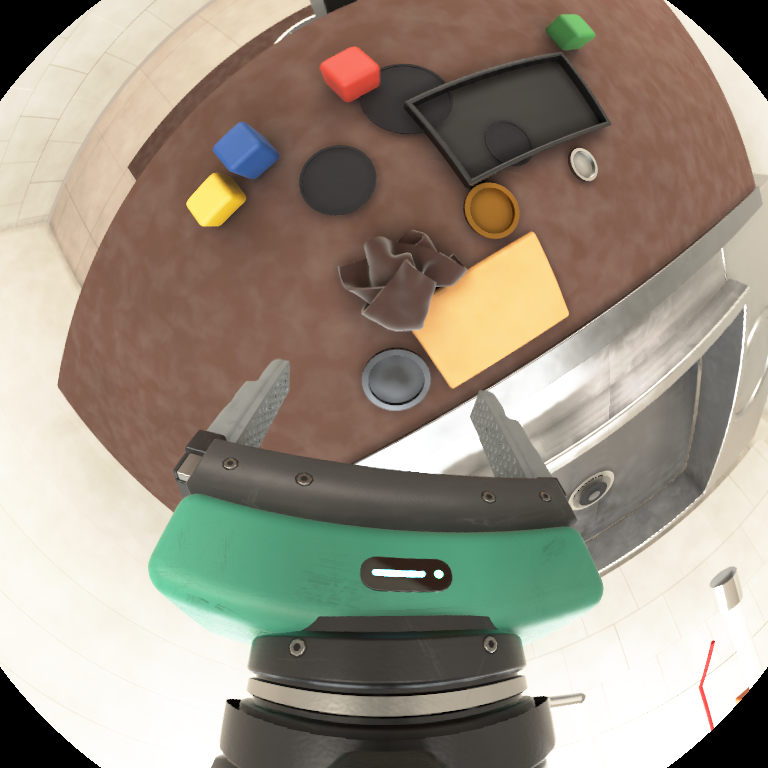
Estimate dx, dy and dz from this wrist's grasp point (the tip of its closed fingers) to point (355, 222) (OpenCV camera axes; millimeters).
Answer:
(-36, -205, 153)

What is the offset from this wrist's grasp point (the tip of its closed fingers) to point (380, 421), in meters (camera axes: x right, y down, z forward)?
(-0.006, 0.057, 0.294)

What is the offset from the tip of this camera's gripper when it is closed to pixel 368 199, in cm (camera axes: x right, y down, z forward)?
(-1.9, -22.8, 13.5)

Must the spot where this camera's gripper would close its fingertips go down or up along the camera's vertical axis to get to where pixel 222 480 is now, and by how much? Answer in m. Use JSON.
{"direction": "down", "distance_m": 0.021}

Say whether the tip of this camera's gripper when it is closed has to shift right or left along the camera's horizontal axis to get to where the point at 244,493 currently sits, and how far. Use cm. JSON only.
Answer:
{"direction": "left", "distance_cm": 3.4}

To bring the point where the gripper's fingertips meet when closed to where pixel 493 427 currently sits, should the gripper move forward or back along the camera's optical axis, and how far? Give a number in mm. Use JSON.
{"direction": "back", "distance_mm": 26}

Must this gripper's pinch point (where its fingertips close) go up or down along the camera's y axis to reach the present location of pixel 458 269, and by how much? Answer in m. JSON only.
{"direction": "up", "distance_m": 0.140}

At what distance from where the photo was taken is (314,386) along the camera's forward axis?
42.8cm

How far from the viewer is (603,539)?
0.86 meters

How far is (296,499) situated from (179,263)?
0.44 metres

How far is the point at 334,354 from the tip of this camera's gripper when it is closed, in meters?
0.25

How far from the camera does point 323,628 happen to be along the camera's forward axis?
36 millimetres

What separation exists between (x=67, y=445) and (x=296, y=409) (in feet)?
4.65

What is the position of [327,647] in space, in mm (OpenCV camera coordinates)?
(-9, 41, 31)

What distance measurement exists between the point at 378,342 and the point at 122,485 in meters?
1.51

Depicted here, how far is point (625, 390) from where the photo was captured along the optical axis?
39.7 cm

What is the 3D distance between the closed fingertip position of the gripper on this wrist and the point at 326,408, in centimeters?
29.8

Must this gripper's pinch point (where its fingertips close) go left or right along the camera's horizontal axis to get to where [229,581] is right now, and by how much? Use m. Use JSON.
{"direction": "left", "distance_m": 0.029}

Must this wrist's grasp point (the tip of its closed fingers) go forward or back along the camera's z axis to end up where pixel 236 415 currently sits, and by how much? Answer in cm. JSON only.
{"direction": "back", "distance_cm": 6.2}

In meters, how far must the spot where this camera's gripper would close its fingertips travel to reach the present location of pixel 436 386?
0.28
